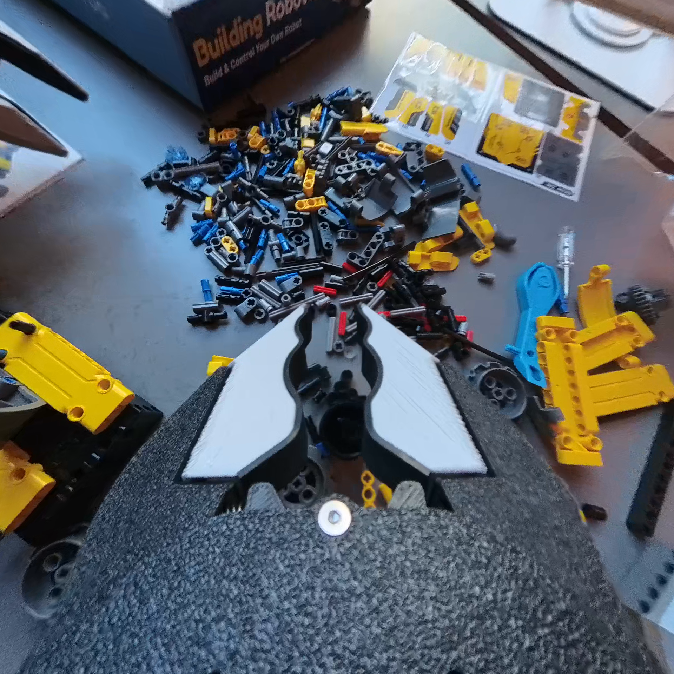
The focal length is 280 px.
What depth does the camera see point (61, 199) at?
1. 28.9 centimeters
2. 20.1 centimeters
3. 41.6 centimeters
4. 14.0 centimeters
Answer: 2
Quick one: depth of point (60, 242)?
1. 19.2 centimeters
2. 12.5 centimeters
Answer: 1
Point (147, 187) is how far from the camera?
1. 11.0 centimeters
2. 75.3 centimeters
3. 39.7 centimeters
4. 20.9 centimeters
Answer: 4
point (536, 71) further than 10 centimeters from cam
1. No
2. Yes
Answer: 2
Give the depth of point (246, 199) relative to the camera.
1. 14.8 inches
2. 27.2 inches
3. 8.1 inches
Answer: 3
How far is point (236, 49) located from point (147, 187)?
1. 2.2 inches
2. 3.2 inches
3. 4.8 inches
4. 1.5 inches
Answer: 3
